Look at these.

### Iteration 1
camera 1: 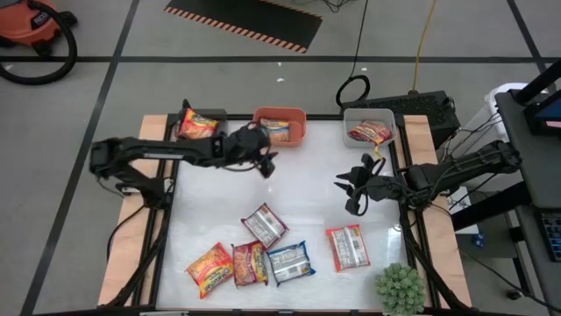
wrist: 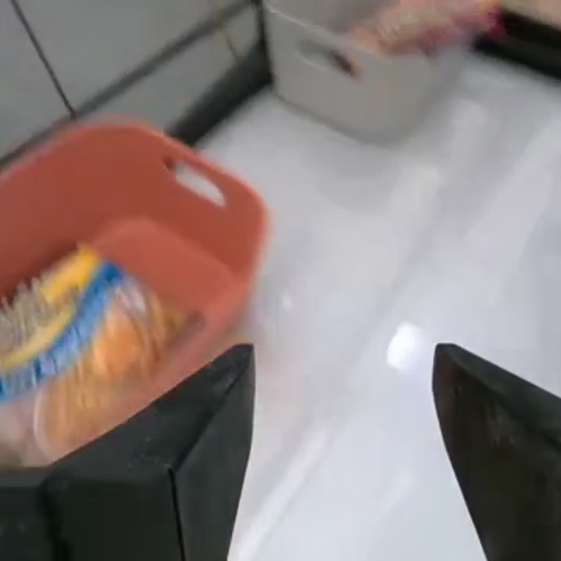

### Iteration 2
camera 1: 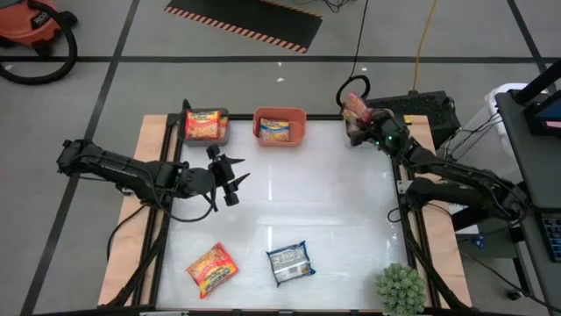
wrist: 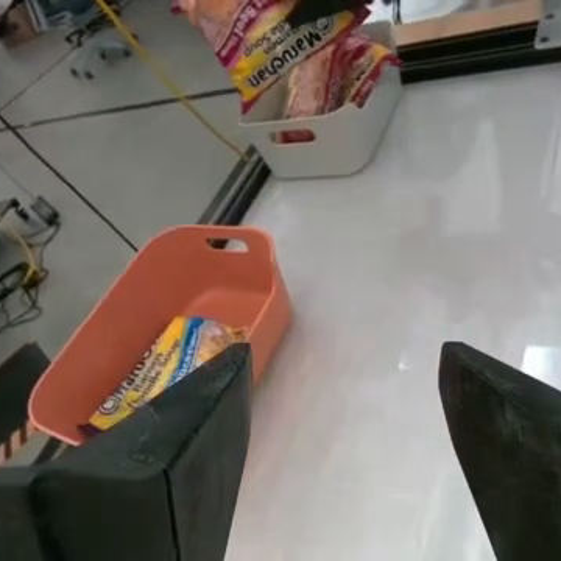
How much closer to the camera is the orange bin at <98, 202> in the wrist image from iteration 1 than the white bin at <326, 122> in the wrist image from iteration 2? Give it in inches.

7.0 inches

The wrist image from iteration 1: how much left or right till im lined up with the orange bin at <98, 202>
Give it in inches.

5.6 inches left

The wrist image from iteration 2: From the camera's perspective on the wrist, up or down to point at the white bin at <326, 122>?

up

